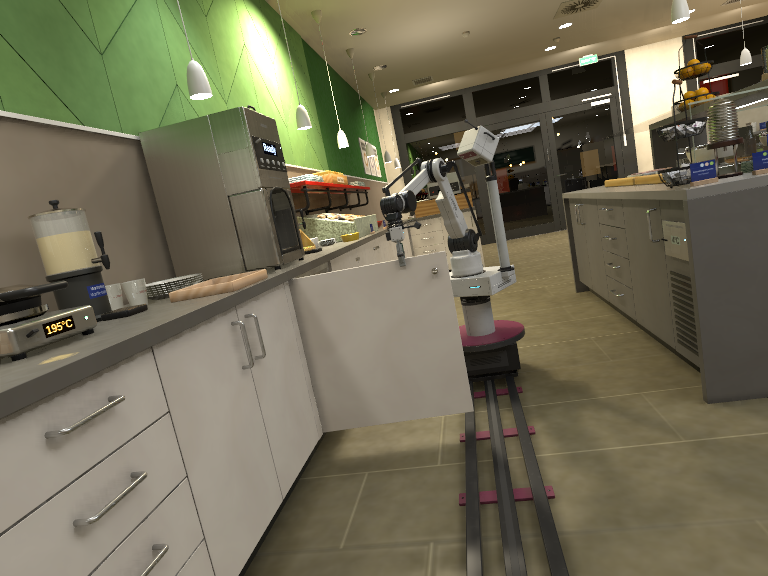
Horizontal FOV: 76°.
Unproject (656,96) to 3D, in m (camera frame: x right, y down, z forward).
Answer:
(4.949, -3.478, 8.912)

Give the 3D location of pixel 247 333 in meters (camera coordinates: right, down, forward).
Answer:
(-0.467, 0.156, 1.677)

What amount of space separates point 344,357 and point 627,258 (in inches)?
71.47

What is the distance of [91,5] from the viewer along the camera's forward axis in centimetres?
208.5

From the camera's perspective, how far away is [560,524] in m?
1.49

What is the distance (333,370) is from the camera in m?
2.17

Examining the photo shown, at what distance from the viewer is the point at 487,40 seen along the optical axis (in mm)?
6689

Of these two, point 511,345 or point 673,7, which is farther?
point 673,7

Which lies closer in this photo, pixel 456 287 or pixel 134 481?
pixel 134 481

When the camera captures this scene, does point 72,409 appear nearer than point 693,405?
Yes

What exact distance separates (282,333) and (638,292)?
79.63 inches

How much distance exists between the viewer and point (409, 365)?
83.83 inches

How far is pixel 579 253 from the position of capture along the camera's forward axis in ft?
13.57

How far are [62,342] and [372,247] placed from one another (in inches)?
115.74

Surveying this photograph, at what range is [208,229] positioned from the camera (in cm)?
224.8

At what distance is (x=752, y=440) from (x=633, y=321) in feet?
5.11

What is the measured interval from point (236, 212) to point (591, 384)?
6.185 ft

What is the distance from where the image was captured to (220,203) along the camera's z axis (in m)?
2.22

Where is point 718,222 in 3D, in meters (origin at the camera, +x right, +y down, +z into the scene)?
(1.284, -0.252, 1.884)

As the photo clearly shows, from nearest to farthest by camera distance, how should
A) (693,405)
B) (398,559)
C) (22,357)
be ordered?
(22,357) < (398,559) < (693,405)

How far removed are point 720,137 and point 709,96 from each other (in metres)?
1.38

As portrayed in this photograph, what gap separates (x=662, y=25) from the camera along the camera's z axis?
7703 mm

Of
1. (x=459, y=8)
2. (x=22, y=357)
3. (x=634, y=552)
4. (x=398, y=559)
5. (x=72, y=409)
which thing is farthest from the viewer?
(x=459, y=8)
